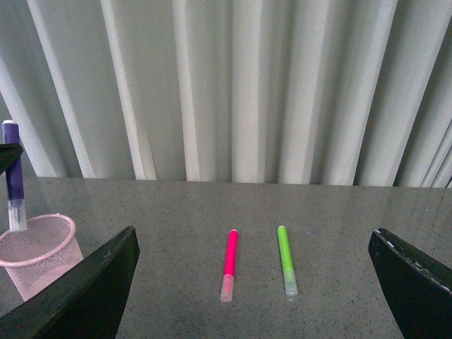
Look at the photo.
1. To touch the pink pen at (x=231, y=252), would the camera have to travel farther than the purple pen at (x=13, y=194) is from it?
yes
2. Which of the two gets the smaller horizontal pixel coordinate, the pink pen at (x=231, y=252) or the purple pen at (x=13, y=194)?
the purple pen
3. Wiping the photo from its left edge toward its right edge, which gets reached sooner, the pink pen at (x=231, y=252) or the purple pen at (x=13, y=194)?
the purple pen
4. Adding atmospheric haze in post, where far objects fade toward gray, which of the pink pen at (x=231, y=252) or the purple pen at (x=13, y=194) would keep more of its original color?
the purple pen
